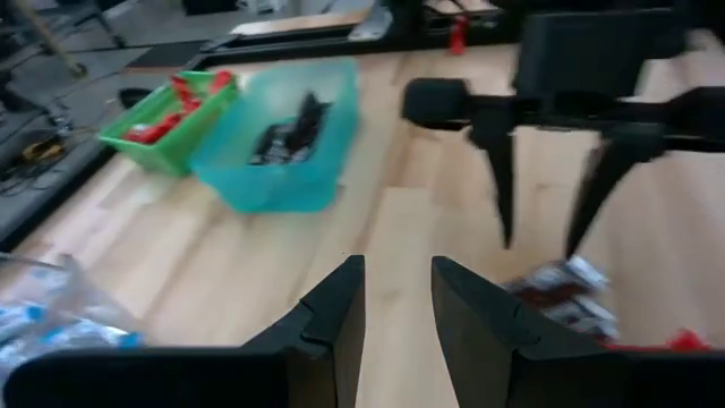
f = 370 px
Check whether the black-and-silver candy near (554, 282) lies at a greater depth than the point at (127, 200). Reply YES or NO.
NO.

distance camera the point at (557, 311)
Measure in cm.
23cm.

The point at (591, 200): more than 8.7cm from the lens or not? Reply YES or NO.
YES.

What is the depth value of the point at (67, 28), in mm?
3394mm.

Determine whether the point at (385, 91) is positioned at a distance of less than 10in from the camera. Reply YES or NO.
NO.

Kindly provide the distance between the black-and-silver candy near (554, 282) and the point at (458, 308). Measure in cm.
20cm.

